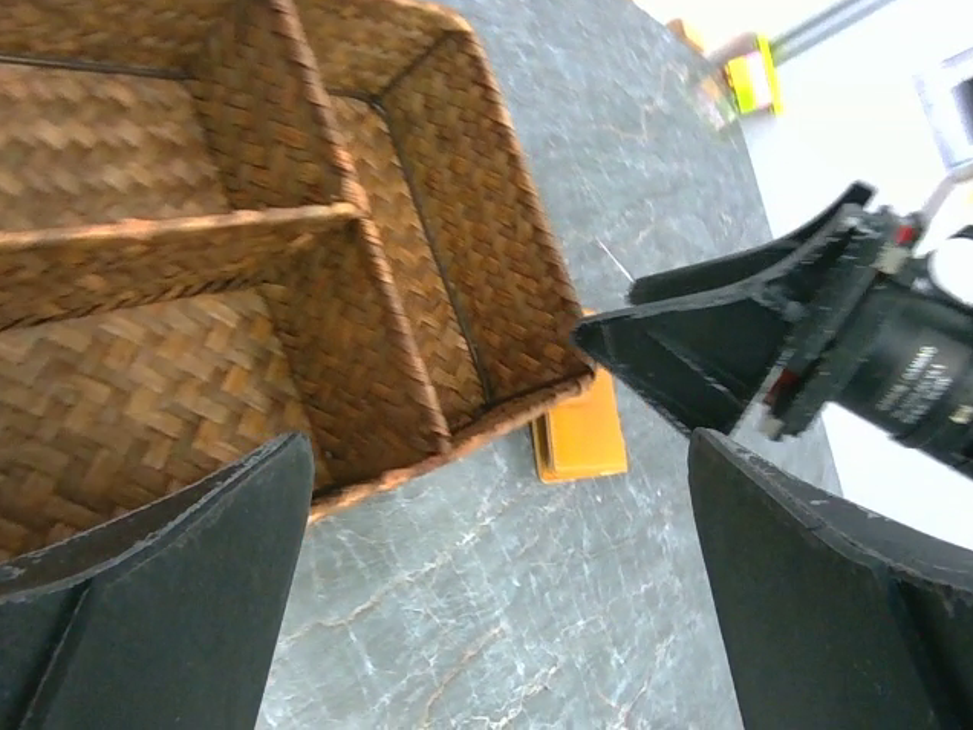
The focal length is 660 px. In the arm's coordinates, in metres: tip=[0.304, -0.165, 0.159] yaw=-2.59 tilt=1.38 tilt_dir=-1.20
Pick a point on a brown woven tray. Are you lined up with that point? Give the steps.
Brown woven tray: at (92, 348)
Spot straight below the gripper: (226, 534)
Error right in the picture ≈ -0.059 m
Error up in the picture ≈ 0.057 m
Picture right, in the arm's axes = (cos(yaw), sin(yaw)) = (cos(-2.59), sin(-2.59)) = (-0.852, -0.524)
Picture up, in the arm's axes = (-sin(yaw), cos(yaw)) = (0.524, -0.852)
Move = error right · picture right + error up · picture up = -0.059 · (-0.852, -0.524) + 0.057 · (0.524, -0.852) = (0.080, -0.018) m
Target = tip + move = (0.304, -0.165) + (0.080, -0.018) = (0.384, -0.183) m
Distance to move = √(0.080² + (-0.018)²) = 0.082 m
Lined up (within 0.02 m)? 0.082 ≥ 0.02, so no
